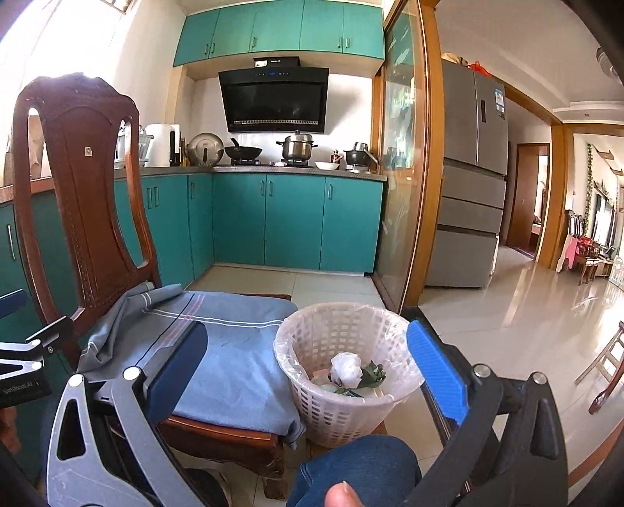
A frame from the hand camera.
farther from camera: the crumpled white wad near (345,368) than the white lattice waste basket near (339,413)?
yes

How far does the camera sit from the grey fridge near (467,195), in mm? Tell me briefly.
Seen from the camera, the grey fridge near (467,195) lies at a depth of 1455 mm.

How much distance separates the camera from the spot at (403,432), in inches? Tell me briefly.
The distance between the lens and the spot at (403,432) is 24.0 in.

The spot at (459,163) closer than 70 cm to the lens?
no

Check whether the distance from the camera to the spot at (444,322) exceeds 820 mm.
yes

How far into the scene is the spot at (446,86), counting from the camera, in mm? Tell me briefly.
The distance from the camera to the spot at (446,86) is 1216 mm.

